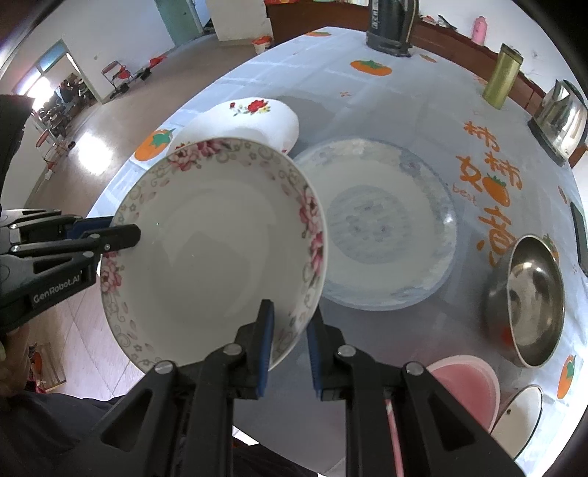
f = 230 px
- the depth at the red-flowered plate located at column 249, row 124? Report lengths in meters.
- 0.275 m
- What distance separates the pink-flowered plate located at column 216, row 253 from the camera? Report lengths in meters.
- 0.151 m
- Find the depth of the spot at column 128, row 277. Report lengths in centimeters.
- 14.7 cm
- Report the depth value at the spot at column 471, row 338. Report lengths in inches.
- 6.0 in
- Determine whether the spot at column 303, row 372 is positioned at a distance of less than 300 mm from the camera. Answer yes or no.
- yes
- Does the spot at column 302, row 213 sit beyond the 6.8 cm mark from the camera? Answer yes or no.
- yes
